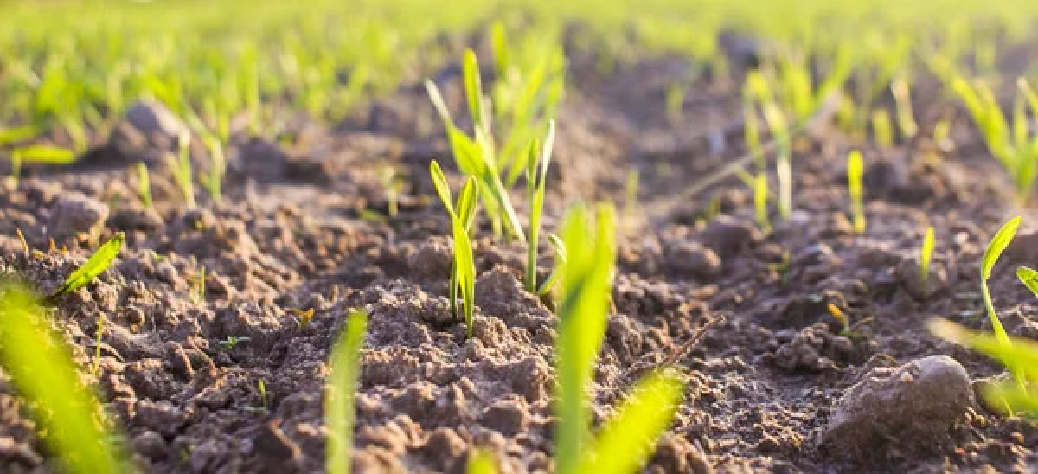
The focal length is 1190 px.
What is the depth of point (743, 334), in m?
0.591
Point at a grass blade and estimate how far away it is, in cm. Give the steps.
Pixel: (857, 189)
Endpoints: (853, 151), (858, 234)
Apparent span = √((858 - 853)² + (234 - 151)²) = 83 px
Actual span ≈ 4.8 cm
Depth = focal length × actual span / apparent span = 1190 × 4.8 / 83 = 68.8 cm
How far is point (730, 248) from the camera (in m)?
0.711
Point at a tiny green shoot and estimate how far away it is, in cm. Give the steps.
Pixel: (461, 241)
Endpoints: (438, 163), (471, 336)
Apparent span = √((471 - 438)² + (336 - 163)²) = 176 px
Actual span ≈ 7.2 cm
Depth = focal length × actual span / apparent span = 1190 × 7.2 / 176 = 48.7 cm
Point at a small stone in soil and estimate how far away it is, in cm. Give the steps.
Pixel: (900, 409)
Endpoints: (822, 441), (969, 381)
Apparent span = √((969 - 822)² + (441 - 381)²) = 159 px
Actual span ≈ 6.3 cm
Depth = focal length × actual span / apparent span = 1190 × 6.3 / 159 = 47.2 cm
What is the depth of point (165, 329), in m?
0.514
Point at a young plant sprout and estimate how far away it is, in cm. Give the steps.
Pixel: (478, 149)
Endpoints: (466, 52), (509, 234)
Apparent span = √((509 - 466)² + (234 - 52)²) = 187 px
Actual span ≈ 8.8 cm
Depth = focal length × actual span / apparent span = 1190 × 8.8 / 187 = 56.0 cm
